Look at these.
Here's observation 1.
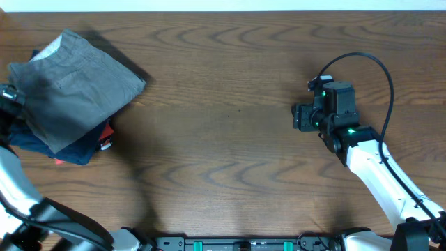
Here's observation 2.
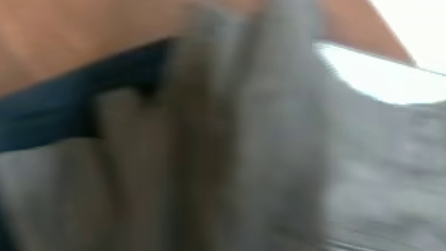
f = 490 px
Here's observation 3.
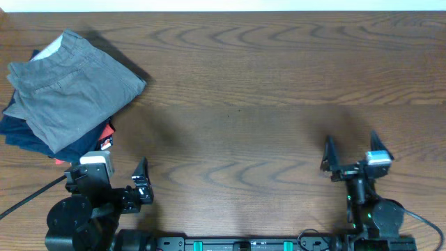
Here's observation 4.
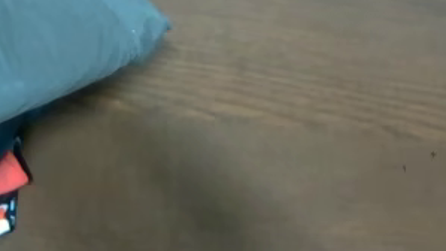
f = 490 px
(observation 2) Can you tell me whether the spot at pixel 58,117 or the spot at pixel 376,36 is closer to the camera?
the spot at pixel 58,117
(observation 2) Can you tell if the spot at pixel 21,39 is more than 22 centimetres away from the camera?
yes
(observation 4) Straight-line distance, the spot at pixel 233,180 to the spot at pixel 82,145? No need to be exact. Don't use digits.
fourteen centimetres
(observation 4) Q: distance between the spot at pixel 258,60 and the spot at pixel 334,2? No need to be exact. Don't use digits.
fourteen centimetres
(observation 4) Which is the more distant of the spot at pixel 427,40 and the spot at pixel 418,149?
the spot at pixel 427,40
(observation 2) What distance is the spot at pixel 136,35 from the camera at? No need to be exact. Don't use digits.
thirty-eight centimetres
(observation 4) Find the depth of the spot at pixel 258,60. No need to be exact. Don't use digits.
fifty-two centimetres
